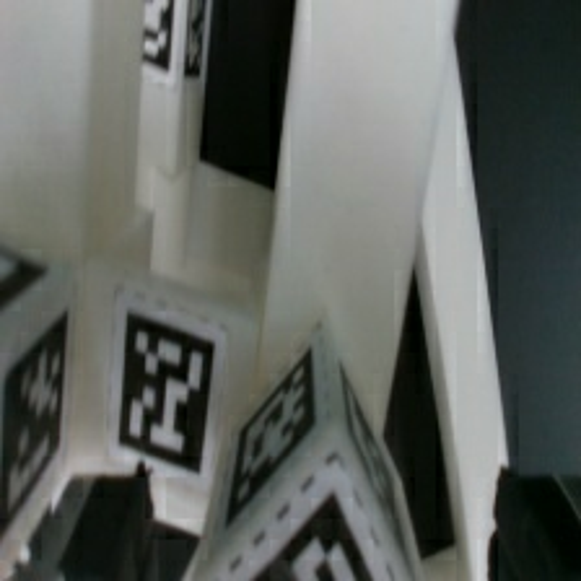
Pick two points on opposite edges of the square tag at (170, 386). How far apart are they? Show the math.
Actual size ≈ 2.5 cm
Opposite edges: (112, 380), (218, 391)
Apparent size = √((218 − 112)² + (391 − 380)²) = 107 px
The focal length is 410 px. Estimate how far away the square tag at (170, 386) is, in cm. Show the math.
Depth = focal length × actual size / apparent size = 410 × 2.5 / 107 = 9.6 cm
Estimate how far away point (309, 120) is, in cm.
8.5
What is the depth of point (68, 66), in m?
0.09
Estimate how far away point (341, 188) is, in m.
0.09
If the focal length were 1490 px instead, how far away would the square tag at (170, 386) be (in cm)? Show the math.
Depth = focal length × actual size / apparent size = 1490 × 2.5 / 107 = 34.8 cm
